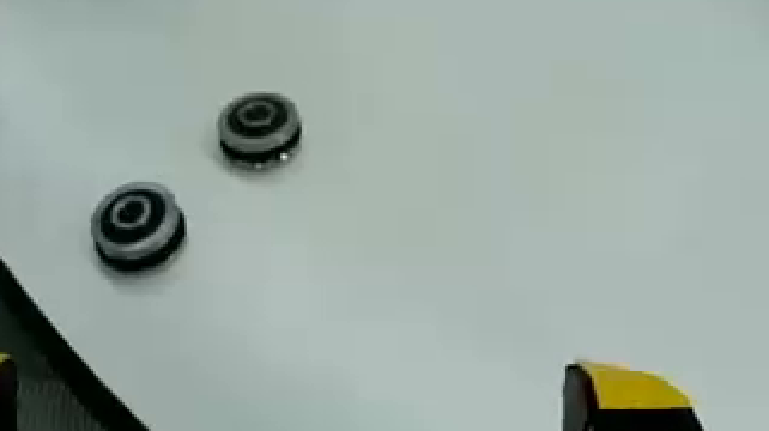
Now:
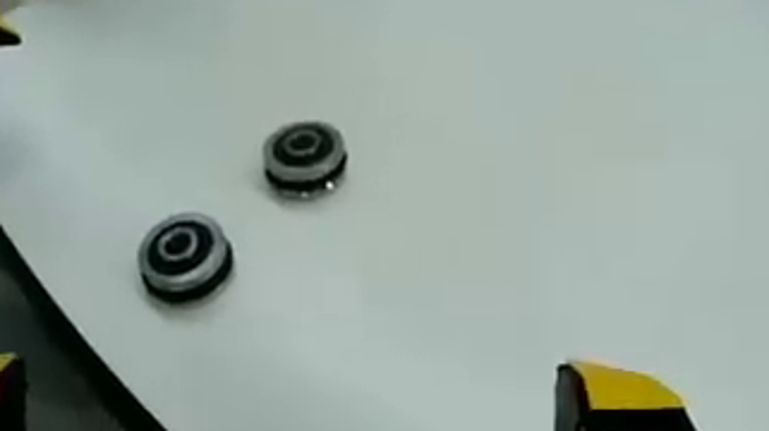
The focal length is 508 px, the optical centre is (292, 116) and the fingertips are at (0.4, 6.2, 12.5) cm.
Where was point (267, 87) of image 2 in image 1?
[224, 58]
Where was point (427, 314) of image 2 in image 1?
[383, 289]
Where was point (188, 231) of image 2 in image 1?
[141, 199]
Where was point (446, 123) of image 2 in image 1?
[406, 99]
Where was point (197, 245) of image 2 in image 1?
[150, 214]
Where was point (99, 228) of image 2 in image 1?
[54, 196]
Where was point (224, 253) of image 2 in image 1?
[176, 222]
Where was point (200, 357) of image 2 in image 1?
[153, 329]
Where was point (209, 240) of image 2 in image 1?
[162, 209]
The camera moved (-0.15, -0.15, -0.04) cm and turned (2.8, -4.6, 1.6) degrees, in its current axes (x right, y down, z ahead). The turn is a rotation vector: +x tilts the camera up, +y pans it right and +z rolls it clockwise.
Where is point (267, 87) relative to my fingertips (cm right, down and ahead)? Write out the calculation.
In image 1: (224, 58)
Lens distortion: small
Without the rotation = (224, 58) rotated by (-2.8, 4.6, -1.6) degrees = (264, 85)
Shift in x = 264 - 267 = -3 px, too small to triangulate
Depth by eye ~ 34.1 cm
Right of the camera = (x - centre x) * depth / focal length = (267 - 292) * 34.1 / 508 = -1.7 cm
Down from the camera = (y - centre y) * depth / focal length = (87 - 116) * 34.1 / 508 = -1.9 cm
Offset = (right, down, depth) - fingertips = (-1.7, -1.9, 34.1) - (0.4, 6.2, 12.5) = (-2.1, -8.1, 21.6) cm
Would closing now pinch that exact spot? no
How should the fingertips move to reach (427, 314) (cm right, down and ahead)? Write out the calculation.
In image 1: (383, 289)
Lens distortion: too large to triangulate
Depth by eye ~ 19.3 cm
Right of the camera ~ 5.6 cm
Down from the camera ~ 8.2 cm
Offset = (right, down, depth) - fingertips = (5.6, 8.2, 19.3) - (0.4, 6.2, 12.5) = (5.2, 2.0, 6.8) cm
Would closing now pinch that exact spot? no
